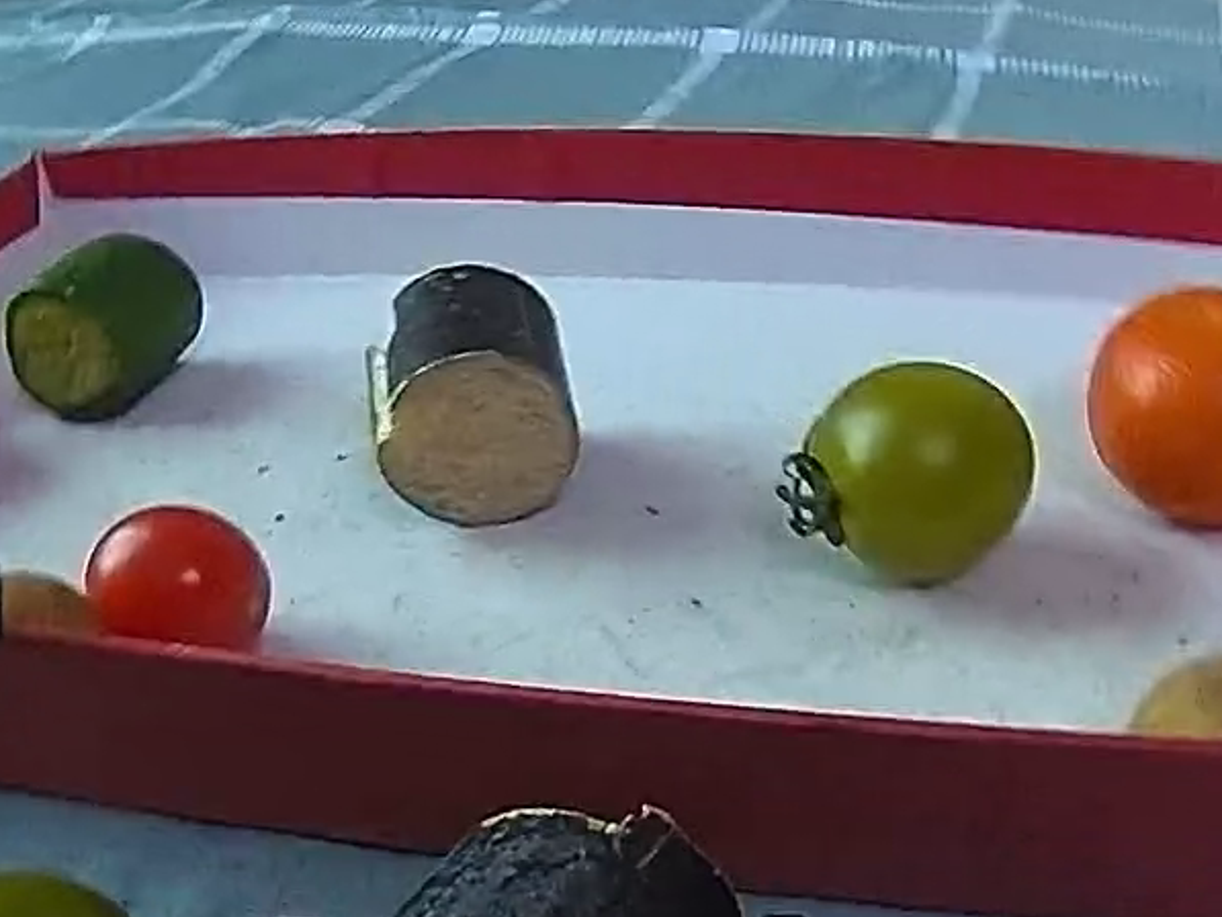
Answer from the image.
Prompt: Looking at this image, is the green tomato located at 911,473 too wide for a gripper whose fingers open to 0.075 m? Write 1 for yes and 0 for no.
Response: 0

Prompt: Which direction must the green tomato located at 911,473 be moved, horizontally, to be centred in the photograph?
Response: Left

